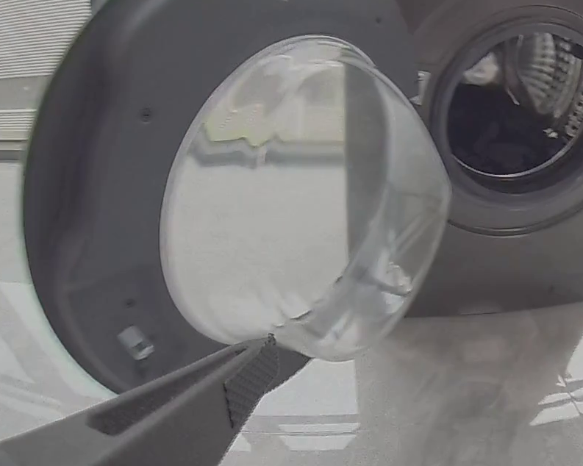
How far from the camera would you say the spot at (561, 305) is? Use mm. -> 723mm.
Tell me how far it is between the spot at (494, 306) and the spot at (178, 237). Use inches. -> 27.6in.
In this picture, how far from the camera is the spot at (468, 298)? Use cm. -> 73.1cm.
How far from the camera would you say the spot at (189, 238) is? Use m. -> 0.275m.
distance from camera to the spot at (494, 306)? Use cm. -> 74.0cm.
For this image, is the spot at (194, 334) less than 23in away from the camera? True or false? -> True.
